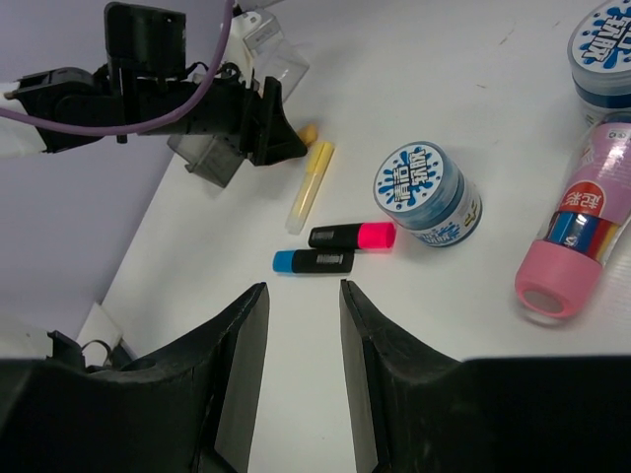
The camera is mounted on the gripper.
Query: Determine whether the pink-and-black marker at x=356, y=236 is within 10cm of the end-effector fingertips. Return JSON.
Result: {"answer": false}
